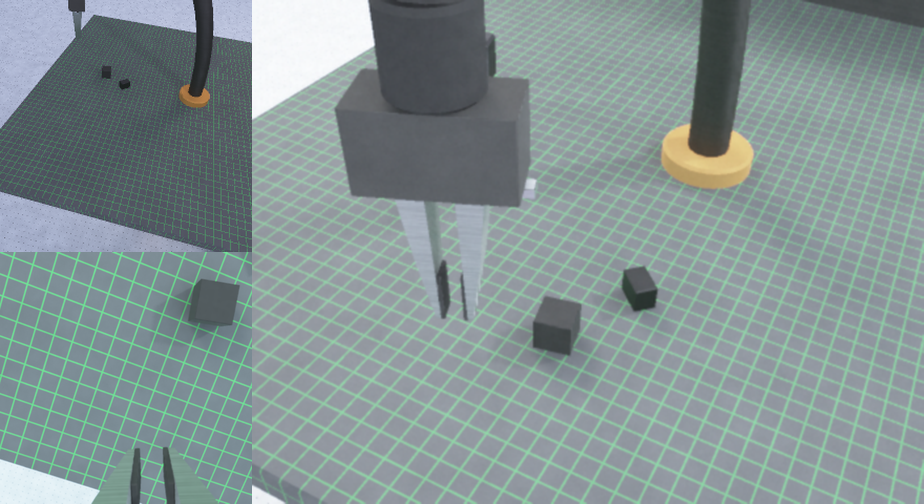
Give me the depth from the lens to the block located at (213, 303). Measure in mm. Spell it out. One hundred eighty-four millimetres.
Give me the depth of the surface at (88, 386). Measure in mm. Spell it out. Two hundred thirty millimetres.
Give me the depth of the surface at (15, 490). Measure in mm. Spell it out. One thousand two hundred forty millimetres.
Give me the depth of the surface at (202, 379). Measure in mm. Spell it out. Two hundred twenty-three millimetres.
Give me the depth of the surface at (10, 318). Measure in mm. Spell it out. Two hundred twenty-five millimetres.
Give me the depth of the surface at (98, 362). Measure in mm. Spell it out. Two hundred twenty-six millimetres.
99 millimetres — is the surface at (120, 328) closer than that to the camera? No.
